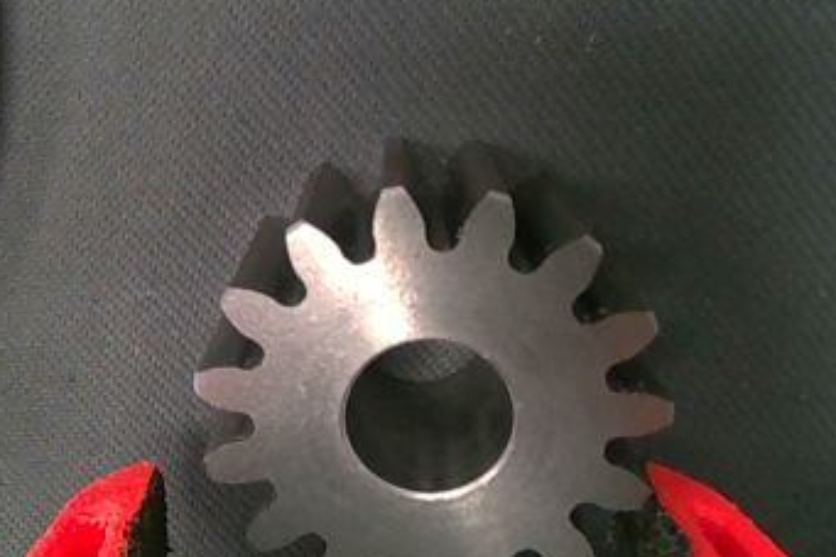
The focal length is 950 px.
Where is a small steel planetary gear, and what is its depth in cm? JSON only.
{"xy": [435, 411], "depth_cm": 9.5}
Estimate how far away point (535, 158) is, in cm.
10.0
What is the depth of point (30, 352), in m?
0.11
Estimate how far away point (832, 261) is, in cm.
10.1
